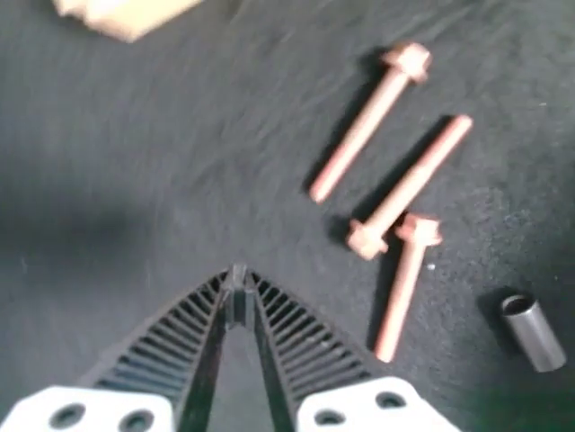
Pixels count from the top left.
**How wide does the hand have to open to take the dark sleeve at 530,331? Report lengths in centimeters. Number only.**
1.8

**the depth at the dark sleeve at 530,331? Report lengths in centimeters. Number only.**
18.6

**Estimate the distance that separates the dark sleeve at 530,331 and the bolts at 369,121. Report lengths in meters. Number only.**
0.120

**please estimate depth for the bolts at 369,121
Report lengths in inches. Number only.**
6.9

